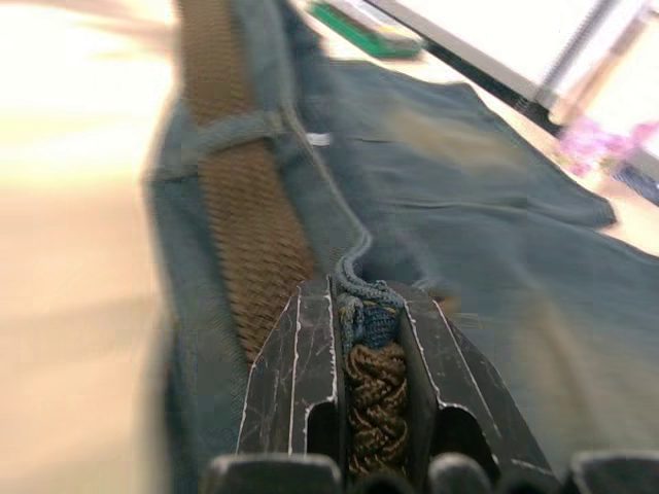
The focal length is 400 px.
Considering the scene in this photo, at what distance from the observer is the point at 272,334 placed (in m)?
0.07

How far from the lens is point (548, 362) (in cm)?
19.2

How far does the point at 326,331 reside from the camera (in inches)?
2.74

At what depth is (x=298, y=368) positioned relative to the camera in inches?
2.46

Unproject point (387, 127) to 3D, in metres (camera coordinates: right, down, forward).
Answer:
(0.047, -0.099, 0.336)

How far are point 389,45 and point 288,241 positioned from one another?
49.3 cm

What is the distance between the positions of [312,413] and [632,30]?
0.45m

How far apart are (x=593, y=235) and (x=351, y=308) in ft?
0.98

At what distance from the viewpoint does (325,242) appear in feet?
0.40

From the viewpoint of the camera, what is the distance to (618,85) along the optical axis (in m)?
0.37

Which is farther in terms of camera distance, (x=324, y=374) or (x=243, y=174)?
(x=243, y=174)

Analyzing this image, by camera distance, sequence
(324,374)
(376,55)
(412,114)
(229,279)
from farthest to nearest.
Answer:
(376,55) > (412,114) > (229,279) > (324,374)

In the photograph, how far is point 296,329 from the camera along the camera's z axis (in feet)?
0.23

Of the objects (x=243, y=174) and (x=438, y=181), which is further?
(x=438, y=181)

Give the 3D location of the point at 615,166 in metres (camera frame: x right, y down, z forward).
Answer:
(0.288, -0.082, 0.404)

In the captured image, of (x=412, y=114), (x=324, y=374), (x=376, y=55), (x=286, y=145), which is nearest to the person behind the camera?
(x=324, y=374)

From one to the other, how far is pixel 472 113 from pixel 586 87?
0.11 m

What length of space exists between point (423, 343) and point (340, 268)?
0.04 m

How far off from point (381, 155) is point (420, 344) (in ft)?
0.77

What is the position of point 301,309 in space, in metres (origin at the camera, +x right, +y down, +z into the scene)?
(-0.006, 0.012, 0.077)

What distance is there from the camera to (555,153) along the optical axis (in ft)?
1.42

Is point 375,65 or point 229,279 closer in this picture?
point 229,279

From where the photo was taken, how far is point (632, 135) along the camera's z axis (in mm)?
385
